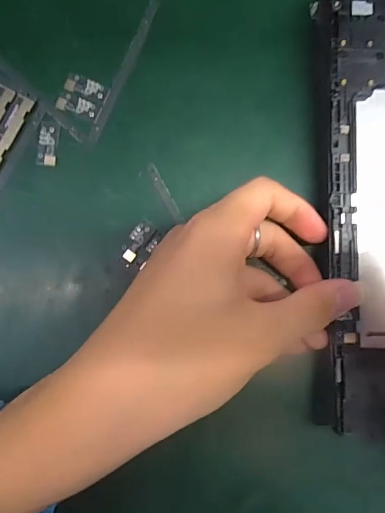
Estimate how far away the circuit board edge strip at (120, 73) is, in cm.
22.8
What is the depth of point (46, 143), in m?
0.220
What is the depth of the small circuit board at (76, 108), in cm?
22.4
